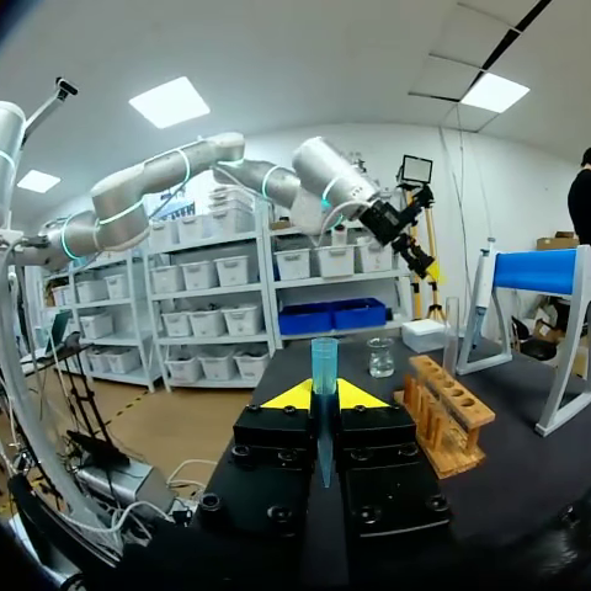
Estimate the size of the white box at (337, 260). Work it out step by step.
True size ≈ 25.3 cm
Edge pixels: (320, 262), (353, 260)
Size in the image = √((353 − 320)² + (262 − 260)²) = 33 px
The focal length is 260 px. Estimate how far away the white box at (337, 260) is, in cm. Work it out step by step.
Distance = focal length × true size / size in the image = 260 × 25.3 / 33 = 199.3 cm
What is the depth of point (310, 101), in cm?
201.9
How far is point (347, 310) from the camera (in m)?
2.007
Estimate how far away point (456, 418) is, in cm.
35.7
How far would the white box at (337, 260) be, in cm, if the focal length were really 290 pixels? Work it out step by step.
Distance = focal length × true size / size in the image = 290 × 25.3 / 33 = 222.3 cm
